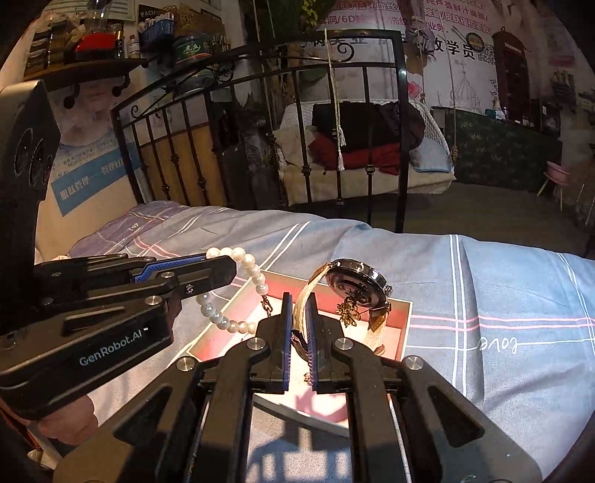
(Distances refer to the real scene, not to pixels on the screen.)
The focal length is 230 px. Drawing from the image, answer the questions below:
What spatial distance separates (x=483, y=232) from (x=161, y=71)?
2364 millimetres

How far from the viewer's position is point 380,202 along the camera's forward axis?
149.7cm

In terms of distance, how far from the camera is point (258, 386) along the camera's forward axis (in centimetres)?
6.5

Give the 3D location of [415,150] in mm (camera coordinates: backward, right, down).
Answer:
(-1196, 731, -552)

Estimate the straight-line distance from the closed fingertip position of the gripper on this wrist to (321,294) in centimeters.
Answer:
14.8

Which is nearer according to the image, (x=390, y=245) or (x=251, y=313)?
(x=251, y=313)

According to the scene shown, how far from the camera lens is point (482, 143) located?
1.500 metres

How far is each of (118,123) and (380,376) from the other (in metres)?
1.315

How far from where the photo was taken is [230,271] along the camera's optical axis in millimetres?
133

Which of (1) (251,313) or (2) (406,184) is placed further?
(2) (406,184)

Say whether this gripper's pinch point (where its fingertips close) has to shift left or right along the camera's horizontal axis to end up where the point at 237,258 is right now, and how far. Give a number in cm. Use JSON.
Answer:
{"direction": "left", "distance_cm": 3.8}

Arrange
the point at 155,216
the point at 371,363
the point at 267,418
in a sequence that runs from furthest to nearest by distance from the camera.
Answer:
1. the point at 155,216
2. the point at 267,418
3. the point at 371,363

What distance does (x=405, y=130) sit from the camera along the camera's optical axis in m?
0.621

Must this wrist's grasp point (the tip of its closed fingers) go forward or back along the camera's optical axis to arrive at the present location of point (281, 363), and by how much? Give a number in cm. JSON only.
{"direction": "back", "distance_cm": 5.6}

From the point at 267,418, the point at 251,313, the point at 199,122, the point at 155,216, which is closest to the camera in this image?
the point at 267,418

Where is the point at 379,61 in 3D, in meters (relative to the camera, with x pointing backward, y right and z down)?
(-1.658, 0.829, -1.798)

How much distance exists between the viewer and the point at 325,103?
134.0cm

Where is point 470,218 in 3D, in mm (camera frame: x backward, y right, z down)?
(-1296, 1251, -157)

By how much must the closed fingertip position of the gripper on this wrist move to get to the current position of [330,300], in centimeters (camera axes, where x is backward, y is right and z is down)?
(-13.9, 4.0, 3.6)

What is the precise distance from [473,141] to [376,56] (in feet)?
4.156

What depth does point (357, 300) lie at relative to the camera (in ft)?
0.414

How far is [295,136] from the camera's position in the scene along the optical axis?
141.5cm

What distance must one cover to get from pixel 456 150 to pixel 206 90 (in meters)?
1.328

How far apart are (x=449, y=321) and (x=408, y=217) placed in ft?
4.399

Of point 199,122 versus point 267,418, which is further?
point 199,122

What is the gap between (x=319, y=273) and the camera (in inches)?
4.76

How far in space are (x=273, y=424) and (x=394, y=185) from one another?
49.04 inches
